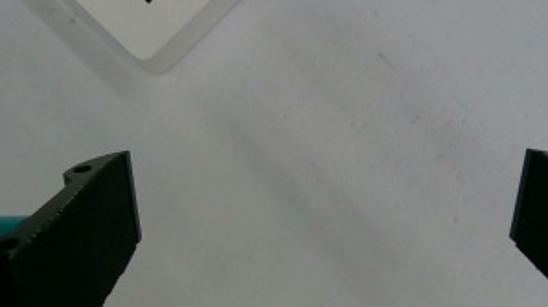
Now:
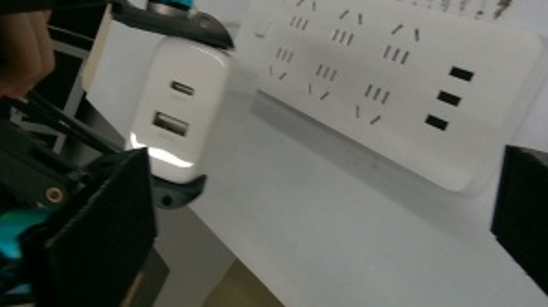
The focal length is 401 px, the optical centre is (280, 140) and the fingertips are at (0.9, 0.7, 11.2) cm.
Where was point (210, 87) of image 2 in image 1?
out of view
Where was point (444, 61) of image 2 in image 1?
out of view
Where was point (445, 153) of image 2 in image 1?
[144, 24]
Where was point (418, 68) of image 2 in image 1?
out of view
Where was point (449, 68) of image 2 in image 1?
out of view
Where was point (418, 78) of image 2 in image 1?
out of view
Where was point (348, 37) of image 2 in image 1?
out of view
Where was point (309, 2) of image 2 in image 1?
out of view
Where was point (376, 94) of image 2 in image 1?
out of view
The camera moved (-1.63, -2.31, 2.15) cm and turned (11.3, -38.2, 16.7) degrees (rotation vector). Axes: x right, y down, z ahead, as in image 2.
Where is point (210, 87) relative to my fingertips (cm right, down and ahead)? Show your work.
In image 1: out of view, so can't triangulate
Depth ≈ 12.9 cm
Right of the camera = (x - centre x) × depth / focal length = (210 - 280) × 12.9 / 401 = -2.3 cm
Down from the camera = (y - centre y) × depth / focal length = (87 - 140) × 12.9 / 401 = -1.7 cm
From the fingertips = (right, down, depth) - fingertips = (-2.3, -1.7, 12.9) - (0.9, 0.7, 11.2) = (-3.2, -2.4, 1.7) cm
Between the fingers? no
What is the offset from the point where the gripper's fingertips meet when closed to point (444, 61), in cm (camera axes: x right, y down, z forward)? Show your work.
In image 1: out of view, so can't triangulate
Depth ≈ 21.4 cm
Right of the camera = (x - centre x) × depth / focal length = (444 - 280) × 21.4 / 401 = 8.8 cm
Down from the camera = (y - centre y) × depth / focal length = (61 - 140) × 21.4 / 401 = -4.2 cm
From the fingertips = (right, down, depth) - fingertips = (8.8, -4.2, 21.4) - (0.9, 0.7, 11.2) = (7.9, -4.9, 10.2) cm
Between the fingers? no
